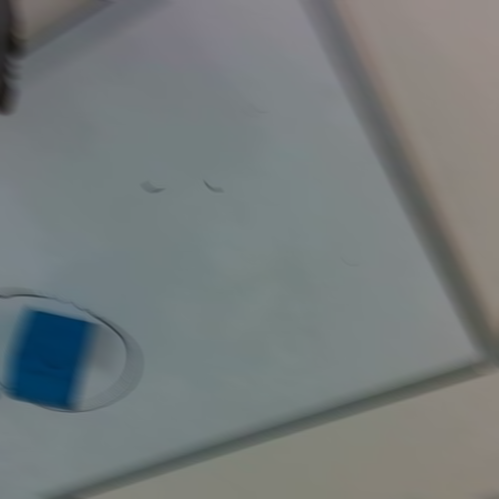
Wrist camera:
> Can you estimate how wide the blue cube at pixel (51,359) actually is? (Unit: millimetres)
50 millimeters.
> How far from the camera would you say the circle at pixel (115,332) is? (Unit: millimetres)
546 millimeters.
